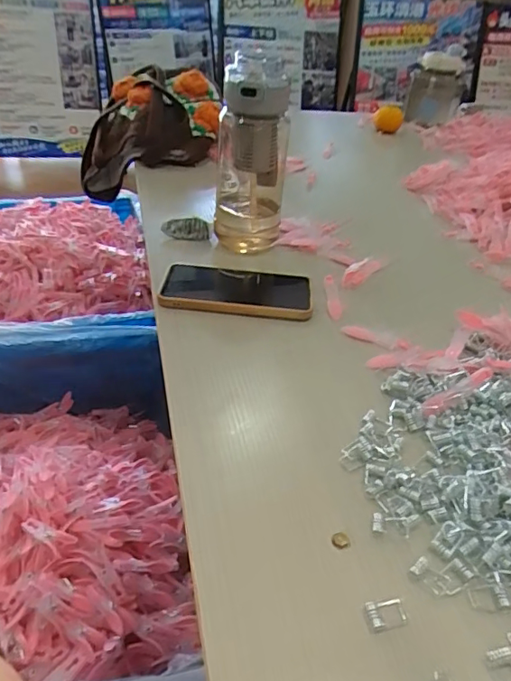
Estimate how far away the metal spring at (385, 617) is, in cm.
29.5
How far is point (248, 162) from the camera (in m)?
0.560
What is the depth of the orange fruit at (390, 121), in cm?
115.9
